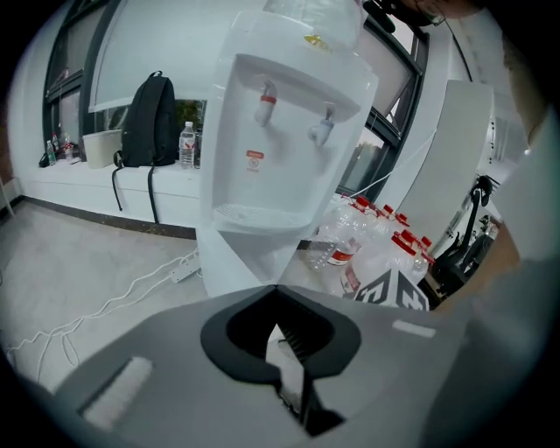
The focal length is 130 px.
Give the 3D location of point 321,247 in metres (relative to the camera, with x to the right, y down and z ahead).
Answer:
(0.267, 0.150, 0.752)

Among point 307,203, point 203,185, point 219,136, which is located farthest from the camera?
point 307,203

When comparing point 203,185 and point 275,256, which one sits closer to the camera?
point 203,185

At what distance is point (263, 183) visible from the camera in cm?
28.4

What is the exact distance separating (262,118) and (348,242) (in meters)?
0.66

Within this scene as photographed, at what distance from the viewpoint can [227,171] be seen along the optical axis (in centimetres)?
24.7

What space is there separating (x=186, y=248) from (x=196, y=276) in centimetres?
20.4

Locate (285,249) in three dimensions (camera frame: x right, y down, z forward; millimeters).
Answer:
(33, 103, 480)

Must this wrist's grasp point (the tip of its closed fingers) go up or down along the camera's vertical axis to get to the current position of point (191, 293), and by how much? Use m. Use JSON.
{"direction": "down", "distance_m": 0.262}

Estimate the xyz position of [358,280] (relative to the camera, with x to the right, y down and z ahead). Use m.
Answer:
(0.358, 0.257, 0.495)

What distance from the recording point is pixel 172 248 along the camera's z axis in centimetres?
62.0

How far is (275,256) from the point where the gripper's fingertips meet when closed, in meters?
0.42

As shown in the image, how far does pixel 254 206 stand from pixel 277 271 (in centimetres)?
35.6

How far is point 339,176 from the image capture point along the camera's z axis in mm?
278

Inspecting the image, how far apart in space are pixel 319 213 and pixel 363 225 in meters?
0.41

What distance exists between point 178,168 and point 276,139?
0.59m

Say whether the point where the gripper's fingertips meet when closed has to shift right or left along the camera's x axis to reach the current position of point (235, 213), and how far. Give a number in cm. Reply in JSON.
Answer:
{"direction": "left", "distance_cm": 9.8}

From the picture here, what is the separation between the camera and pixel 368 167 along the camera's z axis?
3.613 feet

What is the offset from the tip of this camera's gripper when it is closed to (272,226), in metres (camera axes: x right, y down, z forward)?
(-0.017, -0.044, 0.178)

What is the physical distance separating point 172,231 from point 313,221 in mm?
776

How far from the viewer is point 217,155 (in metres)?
0.21

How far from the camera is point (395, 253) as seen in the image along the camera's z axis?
1.283 feet

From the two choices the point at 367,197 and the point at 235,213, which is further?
the point at 367,197

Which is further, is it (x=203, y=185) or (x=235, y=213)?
(x=235, y=213)

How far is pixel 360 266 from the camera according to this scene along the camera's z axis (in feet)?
1.65

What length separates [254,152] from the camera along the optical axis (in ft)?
0.79

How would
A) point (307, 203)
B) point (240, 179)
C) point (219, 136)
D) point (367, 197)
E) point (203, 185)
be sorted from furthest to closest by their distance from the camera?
point (367, 197)
point (307, 203)
point (240, 179)
point (203, 185)
point (219, 136)
